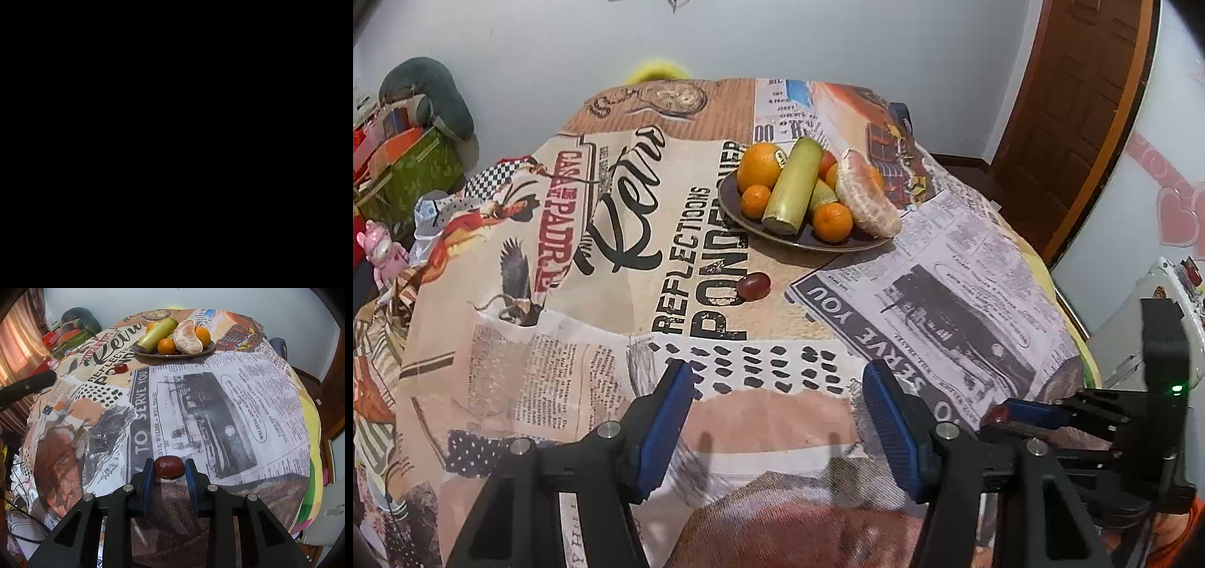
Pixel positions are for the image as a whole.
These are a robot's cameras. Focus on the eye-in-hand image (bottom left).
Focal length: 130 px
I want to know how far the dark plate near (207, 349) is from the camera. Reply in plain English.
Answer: 23.1 centimeters or so.
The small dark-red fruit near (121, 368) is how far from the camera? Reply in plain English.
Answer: Estimated at 23.1 centimeters.
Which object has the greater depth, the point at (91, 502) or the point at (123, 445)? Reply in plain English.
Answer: The point at (123, 445), it's more distant.
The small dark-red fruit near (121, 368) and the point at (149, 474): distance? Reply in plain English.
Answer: Straight line: 22.1 centimeters.
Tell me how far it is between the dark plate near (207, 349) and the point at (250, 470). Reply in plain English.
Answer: Looks like 24.0 centimeters.
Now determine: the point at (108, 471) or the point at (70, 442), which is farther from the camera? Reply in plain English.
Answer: The point at (70, 442), I'd say.
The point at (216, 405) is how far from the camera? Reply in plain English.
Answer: Roughly 16.5 centimeters.
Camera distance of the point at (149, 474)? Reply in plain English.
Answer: Close to 9.4 centimeters.
